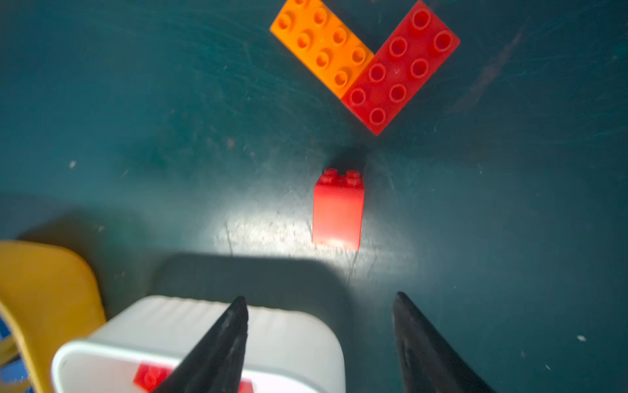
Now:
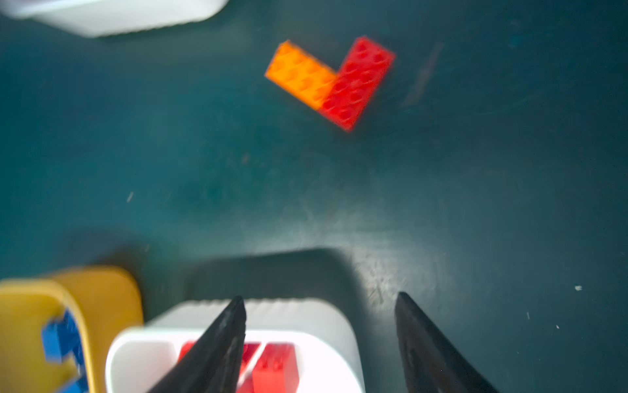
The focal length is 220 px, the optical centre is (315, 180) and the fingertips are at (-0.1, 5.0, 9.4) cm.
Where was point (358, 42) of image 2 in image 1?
[415, 11]
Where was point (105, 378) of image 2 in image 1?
[53, 388]
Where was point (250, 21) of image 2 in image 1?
out of view
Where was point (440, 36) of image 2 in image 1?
[522, 25]
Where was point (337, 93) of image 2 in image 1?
[373, 83]
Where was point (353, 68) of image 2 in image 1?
[402, 50]
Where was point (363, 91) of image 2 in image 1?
[410, 87]
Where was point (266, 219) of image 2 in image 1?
[253, 218]
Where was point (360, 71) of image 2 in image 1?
[411, 57]
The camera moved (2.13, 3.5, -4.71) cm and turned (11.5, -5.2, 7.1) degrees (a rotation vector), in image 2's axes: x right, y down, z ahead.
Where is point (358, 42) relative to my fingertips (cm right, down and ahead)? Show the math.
In image 1: (415, 11)
Lens distortion: small
Without the rotation = (415, 11) rotated by (-11.5, 5.2, -7.1) degrees = (408, 57)
Parallax in x = 408 - 358 = 50 px
Pixels from centre = 408 - 315 = 93 px
Depth = (focal length · move right - pixels from centre · move ahead) / parallax = (220 · 2.13 - 93 · (-4.71)) / 50 = (468.6 - (-438.03)) / 50 = 906.63 / 50 = 18.1 cm
Right of the camera ≈ 3.5 cm
Down from the camera ≈ -10.5 cm
From the fingertips = (right, down, depth) - fingertips = (3.5, -10.5, 18.1) - (-0.1, 5.0, 9.4) = (3.6, -15.5, 8.7) cm
Between the fingers? no
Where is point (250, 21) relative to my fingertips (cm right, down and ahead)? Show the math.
In image 1: out of view, so can't triangulate
Depth by eye ≈ 21.8 cm
Right of the camera ≈ -6.4 cm
Down from the camera ≈ -14.7 cm
From the fingertips = (right, down, depth) - fingertips = (-6.4, -14.7, 21.8) - (-0.1, 5.0, 9.4) = (-6.3, -19.7, 12.4) cm
Between the fingers? no
